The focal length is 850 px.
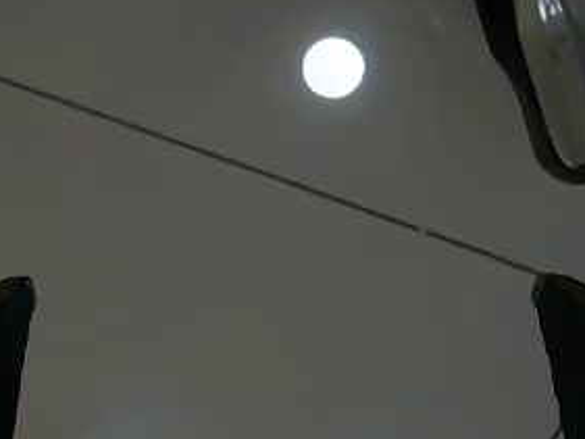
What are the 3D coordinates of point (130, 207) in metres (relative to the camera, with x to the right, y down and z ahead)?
(-0.124, -0.009, 0.640)

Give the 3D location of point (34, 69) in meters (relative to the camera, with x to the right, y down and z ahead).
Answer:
(-0.189, -0.110, 0.610)

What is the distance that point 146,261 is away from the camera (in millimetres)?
653

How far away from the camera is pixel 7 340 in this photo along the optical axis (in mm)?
101

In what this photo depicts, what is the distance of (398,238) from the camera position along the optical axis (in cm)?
63.3

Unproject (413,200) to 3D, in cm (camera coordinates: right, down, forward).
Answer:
(8.6, -1.4, 62.3)

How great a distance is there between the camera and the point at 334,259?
2.111ft

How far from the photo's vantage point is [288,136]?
615 mm

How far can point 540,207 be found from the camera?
2.015 feet

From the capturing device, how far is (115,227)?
0.646m

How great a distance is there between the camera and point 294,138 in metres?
0.616

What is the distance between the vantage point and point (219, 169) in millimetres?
628
